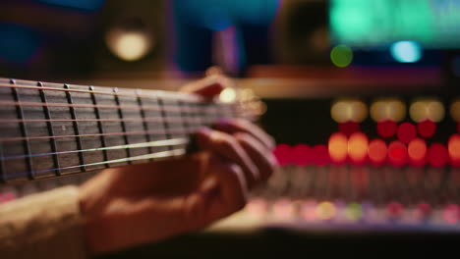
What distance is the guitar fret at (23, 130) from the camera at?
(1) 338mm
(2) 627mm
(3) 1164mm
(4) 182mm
1
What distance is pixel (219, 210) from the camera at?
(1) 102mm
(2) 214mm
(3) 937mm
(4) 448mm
4
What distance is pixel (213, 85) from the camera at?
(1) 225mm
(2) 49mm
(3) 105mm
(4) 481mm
4
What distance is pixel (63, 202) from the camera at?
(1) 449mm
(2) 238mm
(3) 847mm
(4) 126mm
1
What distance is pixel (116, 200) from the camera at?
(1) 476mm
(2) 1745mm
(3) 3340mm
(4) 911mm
1
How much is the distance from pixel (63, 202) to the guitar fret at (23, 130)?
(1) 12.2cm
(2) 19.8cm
1
